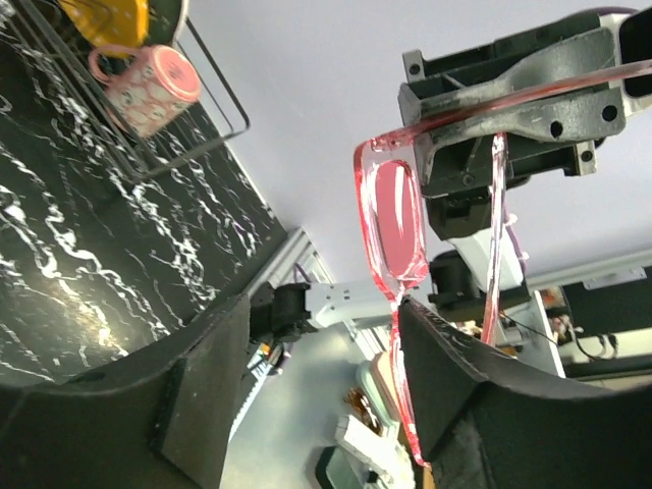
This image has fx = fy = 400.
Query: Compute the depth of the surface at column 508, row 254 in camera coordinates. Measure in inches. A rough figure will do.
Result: roughly 19 inches
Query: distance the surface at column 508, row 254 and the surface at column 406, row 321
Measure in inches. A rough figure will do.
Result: roughly 16 inches
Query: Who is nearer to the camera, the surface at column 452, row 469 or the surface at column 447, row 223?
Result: the surface at column 452, row 469
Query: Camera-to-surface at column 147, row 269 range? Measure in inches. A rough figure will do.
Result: roughly 23 inches
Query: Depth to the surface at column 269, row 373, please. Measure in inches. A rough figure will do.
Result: roughly 29 inches
